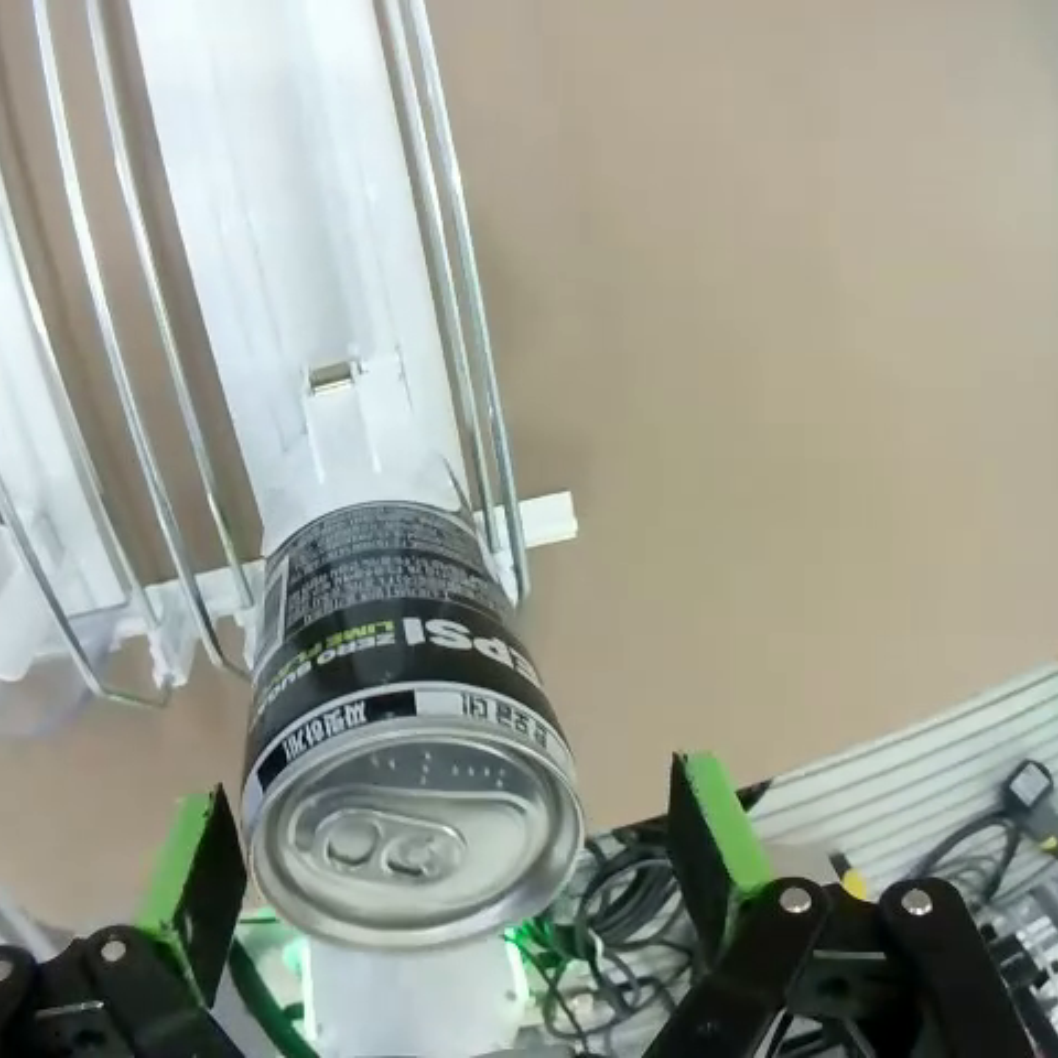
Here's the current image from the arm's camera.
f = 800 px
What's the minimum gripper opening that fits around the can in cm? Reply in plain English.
Side to side, the width of the can is about 4.9 cm.
